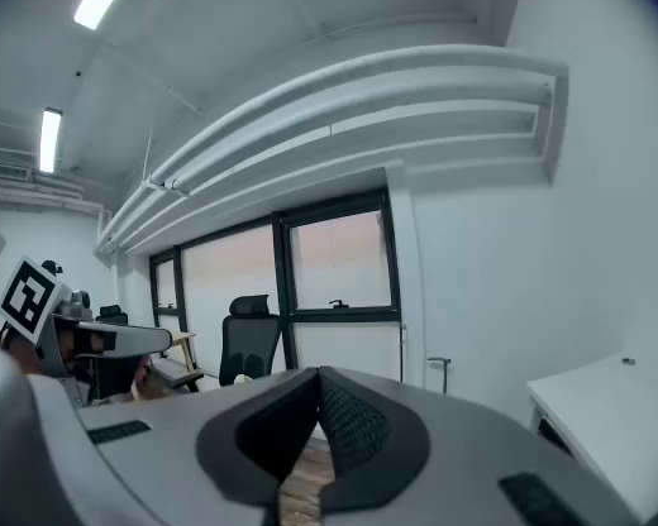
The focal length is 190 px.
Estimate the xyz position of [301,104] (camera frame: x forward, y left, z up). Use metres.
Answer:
(1.000, 0.157, 0.998)

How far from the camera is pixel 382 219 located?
4.379 feet

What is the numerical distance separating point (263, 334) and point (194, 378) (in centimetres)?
55.7

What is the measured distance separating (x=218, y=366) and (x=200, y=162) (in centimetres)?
218.8

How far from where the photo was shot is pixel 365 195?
4.472ft

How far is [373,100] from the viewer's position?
77.7cm

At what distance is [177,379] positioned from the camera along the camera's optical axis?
2.788 ft

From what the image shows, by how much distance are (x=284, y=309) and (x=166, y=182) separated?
4.750ft

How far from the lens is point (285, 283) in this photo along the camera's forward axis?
1538 mm

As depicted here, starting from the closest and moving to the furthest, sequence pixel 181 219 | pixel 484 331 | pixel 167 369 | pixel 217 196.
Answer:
pixel 484 331, pixel 217 196, pixel 181 219, pixel 167 369

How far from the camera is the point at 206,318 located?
6.518 feet

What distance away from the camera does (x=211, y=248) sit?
78.08 inches

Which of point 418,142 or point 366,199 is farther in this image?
point 366,199

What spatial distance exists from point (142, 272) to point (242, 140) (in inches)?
118.62

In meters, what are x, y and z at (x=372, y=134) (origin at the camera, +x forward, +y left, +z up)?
(1.056, -0.275, 0.796)

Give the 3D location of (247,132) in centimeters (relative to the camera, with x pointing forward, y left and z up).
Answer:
(104.9, 51.8, 86.1)

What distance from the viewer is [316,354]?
1.50 metres

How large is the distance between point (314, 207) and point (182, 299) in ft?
7.09

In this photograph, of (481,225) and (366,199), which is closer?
(481,225)

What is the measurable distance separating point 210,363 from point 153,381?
95.7 centimetres

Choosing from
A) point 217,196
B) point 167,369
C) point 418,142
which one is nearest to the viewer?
point 418,142

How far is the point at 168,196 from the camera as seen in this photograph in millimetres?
1327

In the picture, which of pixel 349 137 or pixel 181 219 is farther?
pixel 181 219
